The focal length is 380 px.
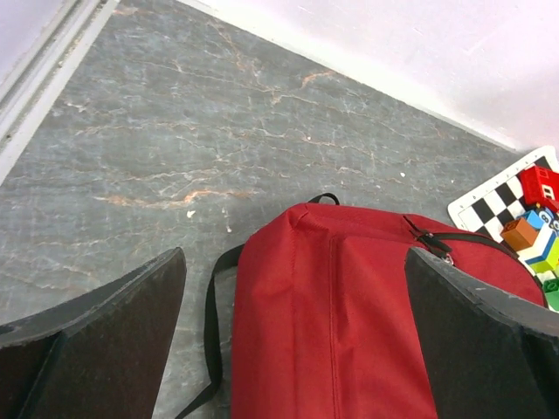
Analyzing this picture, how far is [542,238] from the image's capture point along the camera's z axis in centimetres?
57.2

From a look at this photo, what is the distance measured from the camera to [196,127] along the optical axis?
1.602 ft

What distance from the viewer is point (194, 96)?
19.90 inches

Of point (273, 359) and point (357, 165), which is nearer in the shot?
point (273, 359)

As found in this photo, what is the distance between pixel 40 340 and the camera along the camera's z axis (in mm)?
68

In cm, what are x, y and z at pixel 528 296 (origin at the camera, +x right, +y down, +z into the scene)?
(31.6, 11.0, 45.8)

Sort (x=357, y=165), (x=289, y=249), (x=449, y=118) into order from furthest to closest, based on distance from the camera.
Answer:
(x=449, y=118)
(x=357, y=165)
(x=289, y=249)

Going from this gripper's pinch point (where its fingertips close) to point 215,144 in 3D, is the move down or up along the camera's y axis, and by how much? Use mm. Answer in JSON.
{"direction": "up", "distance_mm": 102}

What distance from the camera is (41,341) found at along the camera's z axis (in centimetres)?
6.8

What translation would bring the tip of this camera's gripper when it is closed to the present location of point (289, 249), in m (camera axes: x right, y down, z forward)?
(0.003, 0.018, 0.208)

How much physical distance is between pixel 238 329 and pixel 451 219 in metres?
0.386

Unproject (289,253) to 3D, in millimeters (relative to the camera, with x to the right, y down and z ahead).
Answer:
(10, 41, 356)

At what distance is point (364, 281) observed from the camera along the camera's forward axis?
325 mm

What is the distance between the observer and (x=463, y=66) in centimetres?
58.9

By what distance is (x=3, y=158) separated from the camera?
401 mm

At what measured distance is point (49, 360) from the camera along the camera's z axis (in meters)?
0.070

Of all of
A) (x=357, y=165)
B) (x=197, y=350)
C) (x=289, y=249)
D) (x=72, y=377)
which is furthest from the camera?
(x=357, y=165)

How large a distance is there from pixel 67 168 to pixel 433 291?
1.361ft

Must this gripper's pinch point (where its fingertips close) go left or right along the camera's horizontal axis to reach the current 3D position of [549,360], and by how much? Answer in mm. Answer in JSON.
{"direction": "right", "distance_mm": 40}

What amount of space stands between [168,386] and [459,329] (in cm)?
34.0

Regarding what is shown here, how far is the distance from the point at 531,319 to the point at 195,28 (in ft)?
1.909

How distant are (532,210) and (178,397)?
584 mm

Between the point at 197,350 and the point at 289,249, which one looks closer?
the point at 289,249

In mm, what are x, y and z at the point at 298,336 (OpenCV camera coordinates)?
(17, 110, 326)

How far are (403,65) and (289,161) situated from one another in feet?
0.900

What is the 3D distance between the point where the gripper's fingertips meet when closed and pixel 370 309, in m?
0.198

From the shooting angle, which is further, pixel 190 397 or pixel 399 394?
pixel 190 397
